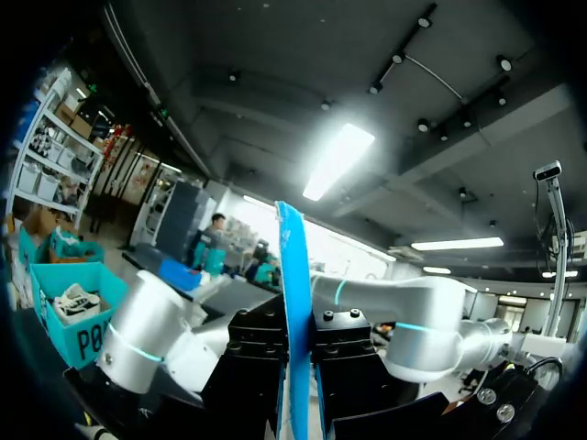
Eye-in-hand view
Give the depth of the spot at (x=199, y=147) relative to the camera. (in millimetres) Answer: About 3338 millimetres
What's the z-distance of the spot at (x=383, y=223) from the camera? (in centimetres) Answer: About 439.5 centimetres
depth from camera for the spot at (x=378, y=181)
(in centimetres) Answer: About 282.4 centimetres
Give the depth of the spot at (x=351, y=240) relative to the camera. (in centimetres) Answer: About 512.8 centimetres
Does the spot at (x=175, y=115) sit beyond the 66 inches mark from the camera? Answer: Yes
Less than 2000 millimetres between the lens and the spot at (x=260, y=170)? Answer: No
